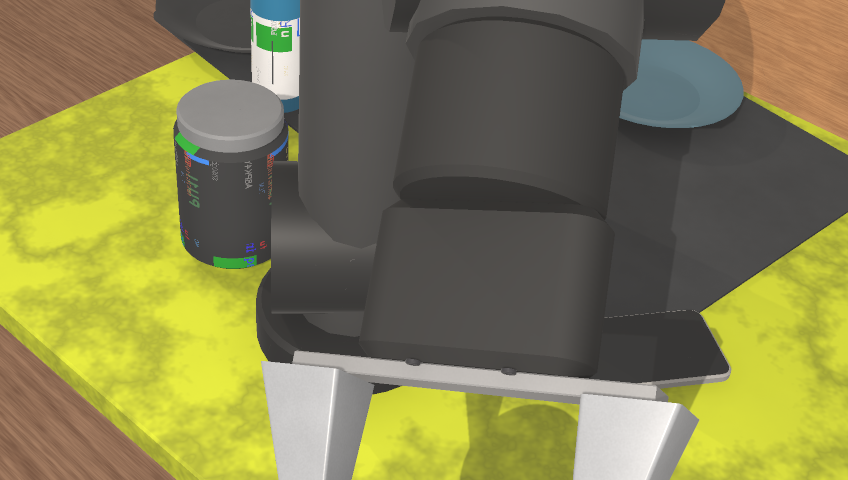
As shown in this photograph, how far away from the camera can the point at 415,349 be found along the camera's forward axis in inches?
15.24

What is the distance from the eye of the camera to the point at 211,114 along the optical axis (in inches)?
34.49

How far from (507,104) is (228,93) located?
1.826ft

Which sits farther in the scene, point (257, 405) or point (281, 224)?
point (257, 405)

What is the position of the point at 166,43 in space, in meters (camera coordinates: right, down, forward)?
(-0.541, -0.413, 2.458)

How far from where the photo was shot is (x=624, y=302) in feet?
3.097

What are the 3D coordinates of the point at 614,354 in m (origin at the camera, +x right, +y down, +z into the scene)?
(0.144, 0.087, 0.886)

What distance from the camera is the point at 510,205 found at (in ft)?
1.283

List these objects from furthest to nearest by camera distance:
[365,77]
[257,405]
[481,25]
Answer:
[257,405] → [365,77] → [481,25]

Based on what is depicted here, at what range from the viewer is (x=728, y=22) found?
149.5 cm

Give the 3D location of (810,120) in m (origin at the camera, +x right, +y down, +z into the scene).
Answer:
(0.489, -0.151, 1.479)

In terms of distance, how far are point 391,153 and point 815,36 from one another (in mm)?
872

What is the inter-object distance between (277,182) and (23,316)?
0.241 meters

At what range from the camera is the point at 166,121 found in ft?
3.570

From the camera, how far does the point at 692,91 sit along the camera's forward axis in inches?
46.79

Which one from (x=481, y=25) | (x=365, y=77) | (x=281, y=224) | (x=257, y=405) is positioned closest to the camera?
(x=481, y=25)

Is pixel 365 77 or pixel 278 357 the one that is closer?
pixel 365 77

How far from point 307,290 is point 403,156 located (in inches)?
16.17

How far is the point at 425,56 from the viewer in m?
0.401

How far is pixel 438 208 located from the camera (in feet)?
1.306

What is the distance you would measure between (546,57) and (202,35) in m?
0.869

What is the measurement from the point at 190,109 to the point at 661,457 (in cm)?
60.7
